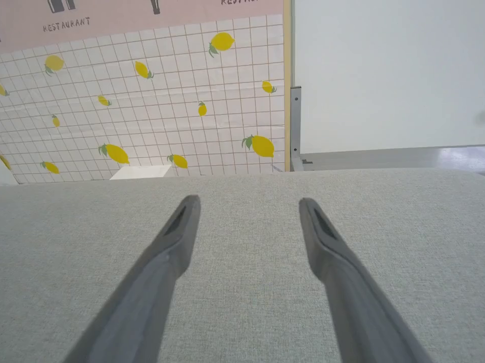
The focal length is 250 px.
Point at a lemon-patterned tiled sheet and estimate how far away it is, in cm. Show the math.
Pixel: (153, 96)
Edges: (115, 34), (120, 166)
Span in pixels = √((120 - 115)² + (166 - 34)²) = 132 px
Real span ≈ 49.4 cm
Depth = focal length × real span / span in pixels = 250 × 49.4 / 132 = 93.6 cm
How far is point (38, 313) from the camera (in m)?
0.231
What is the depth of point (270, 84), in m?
0.813
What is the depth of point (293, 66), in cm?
92.5
